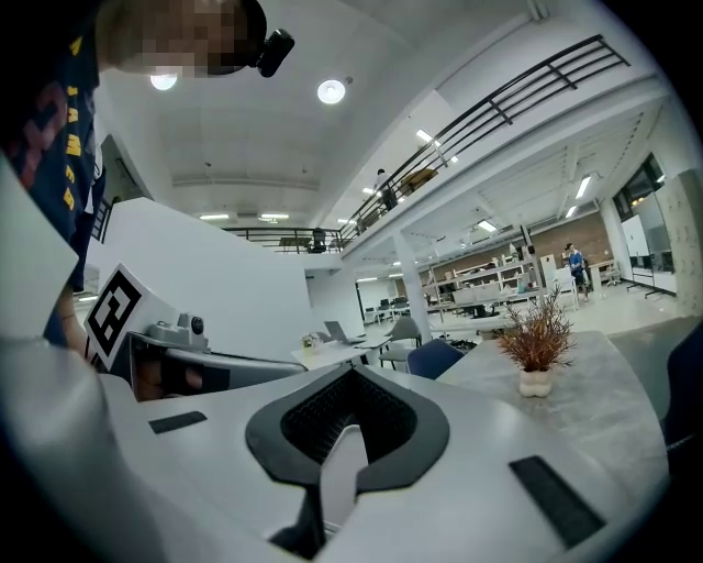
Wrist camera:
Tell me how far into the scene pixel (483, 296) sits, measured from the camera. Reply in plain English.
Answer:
About 2.03 meters.
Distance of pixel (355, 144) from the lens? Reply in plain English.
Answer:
Depth: 3.81 meters.
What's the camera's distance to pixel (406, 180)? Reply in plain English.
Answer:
Roughly 3.12 meters.
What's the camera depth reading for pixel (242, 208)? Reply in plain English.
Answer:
Around 5.66 meters.
